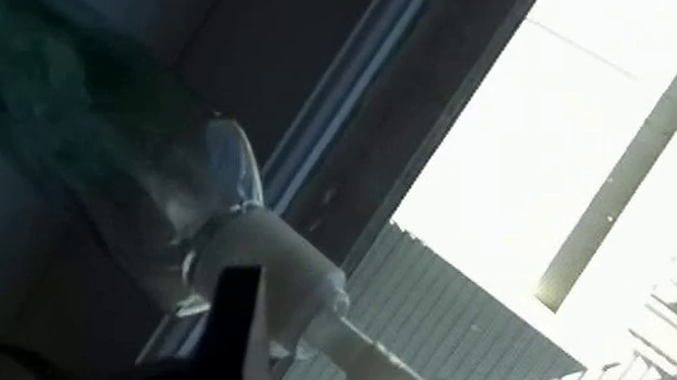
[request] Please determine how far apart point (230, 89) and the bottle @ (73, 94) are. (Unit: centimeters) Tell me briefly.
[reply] Somewhere around 11.3 centimetres.
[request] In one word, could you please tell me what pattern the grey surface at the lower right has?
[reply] Striped
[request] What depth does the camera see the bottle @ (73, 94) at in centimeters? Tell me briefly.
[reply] It's 23.5 centimetres away.
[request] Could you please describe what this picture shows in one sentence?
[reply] A tilted, dim close-up shows a clear and green bottle-like object with a pale, translucent end, beside a dark frame with a very bright view and a ridged grey surface beyond it.
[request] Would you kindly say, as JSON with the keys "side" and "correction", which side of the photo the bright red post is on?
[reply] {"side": "right", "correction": "The post is a dull grey, not bright red."}
